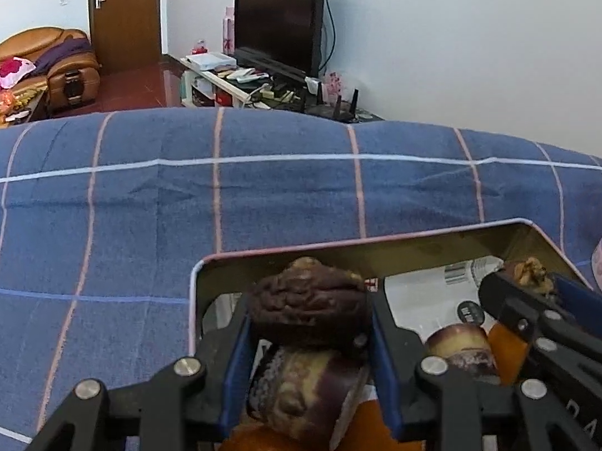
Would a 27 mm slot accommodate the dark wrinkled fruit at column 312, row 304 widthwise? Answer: no
